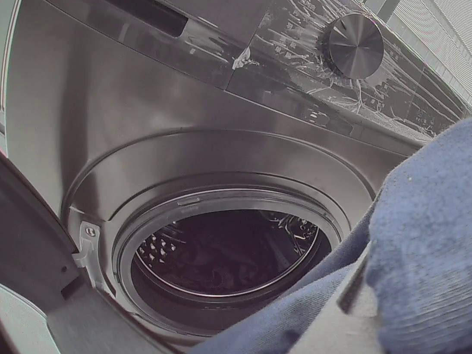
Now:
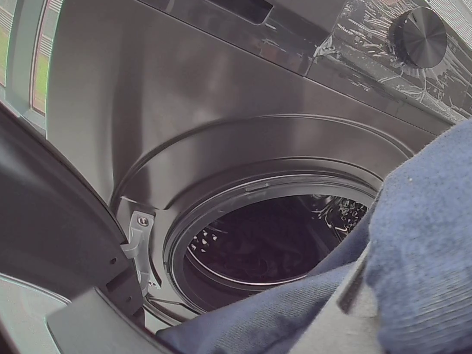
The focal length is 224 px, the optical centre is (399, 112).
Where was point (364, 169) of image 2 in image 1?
[302, 183]
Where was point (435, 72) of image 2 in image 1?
[372, 82]
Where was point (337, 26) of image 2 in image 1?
[255, 36]
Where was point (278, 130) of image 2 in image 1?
[205, 145]
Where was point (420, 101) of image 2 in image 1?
[356, 112]
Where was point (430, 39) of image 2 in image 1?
[363, 47]
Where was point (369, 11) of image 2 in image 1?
[293, 20]
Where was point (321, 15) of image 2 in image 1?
[237, 26]
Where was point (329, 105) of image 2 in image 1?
[255, 119]
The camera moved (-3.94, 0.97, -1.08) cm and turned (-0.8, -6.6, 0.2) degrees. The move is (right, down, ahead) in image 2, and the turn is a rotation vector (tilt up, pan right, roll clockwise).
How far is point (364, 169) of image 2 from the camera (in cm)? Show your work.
Same point in image 1: (302, 183)
Lens distortion: too large to triangulate
Depth ≈ 25.4 cm
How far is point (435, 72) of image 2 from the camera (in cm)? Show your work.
Same point in image 1: (372, 82)
Lens distortion: small
With the camera's turn undone = (372, 82) rotated by (0.8, 6.6, -0.2) degrees = (398, 79)
Disparity in x = 398 - 435 = -37 px
Pixels from centre = 398 - 399 = -1 px
Depth = (focal length · move right - pixels from centre · move ahead) / disparity = (224 · (-3.94) - (-1) · (-1.08)) / (-37) = (-882.56 - 1.08) / (-37) = -883.64 / (-37) = 23.9 cm
